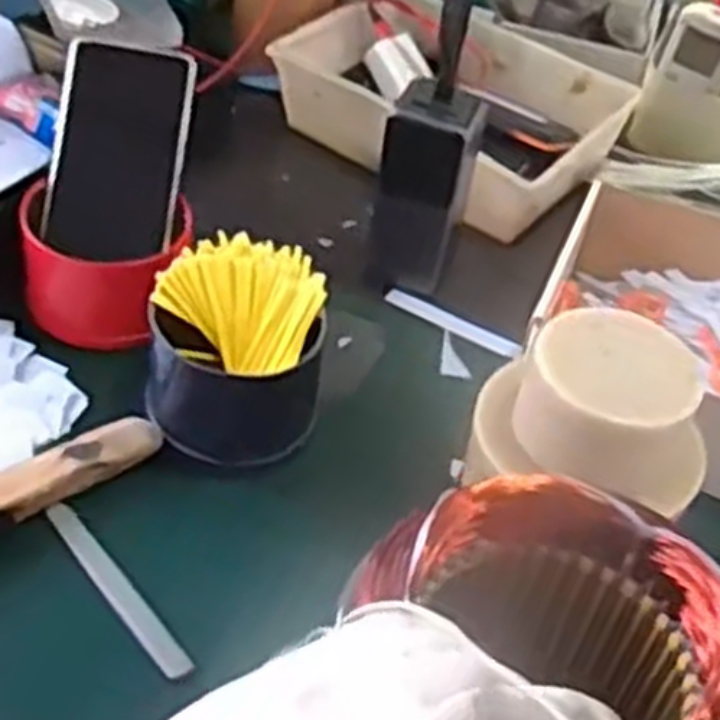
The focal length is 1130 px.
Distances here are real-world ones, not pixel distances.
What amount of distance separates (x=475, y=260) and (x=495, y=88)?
0.18 meters

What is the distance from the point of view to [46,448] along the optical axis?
0.62m

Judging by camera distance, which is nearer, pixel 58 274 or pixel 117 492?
pixel 117 492

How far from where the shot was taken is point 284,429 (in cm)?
64.7

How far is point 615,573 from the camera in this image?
0.44m

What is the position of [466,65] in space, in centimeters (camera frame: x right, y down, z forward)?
(8.6, -23.4, 94.4)

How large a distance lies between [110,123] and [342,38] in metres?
0.28

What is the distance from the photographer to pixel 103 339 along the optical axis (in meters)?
0.70

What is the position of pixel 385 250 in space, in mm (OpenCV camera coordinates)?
(17, -72, 776)

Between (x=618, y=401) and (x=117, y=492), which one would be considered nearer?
(x=618, y=401)

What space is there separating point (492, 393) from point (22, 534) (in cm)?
25.8

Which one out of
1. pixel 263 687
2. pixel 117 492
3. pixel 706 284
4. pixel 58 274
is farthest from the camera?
pixel 706 284

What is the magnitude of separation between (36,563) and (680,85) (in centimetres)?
61.6

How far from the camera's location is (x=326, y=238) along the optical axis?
2.745ft

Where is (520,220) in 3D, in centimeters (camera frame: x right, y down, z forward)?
(11.4, -9.7, 82.2)

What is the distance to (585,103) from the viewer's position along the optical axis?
916mm

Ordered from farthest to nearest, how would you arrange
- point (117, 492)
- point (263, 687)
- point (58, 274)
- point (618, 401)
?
point (58, 274), point (117, 492), point (618, 401), point (263, 687)

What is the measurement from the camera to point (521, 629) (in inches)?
17.57

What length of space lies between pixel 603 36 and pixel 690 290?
34.0 centimetres

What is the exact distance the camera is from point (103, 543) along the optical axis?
0.62 m

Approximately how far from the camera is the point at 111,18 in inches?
36.56

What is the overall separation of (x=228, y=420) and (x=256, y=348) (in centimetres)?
4.4

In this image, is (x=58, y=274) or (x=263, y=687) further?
(x=58, y=274)
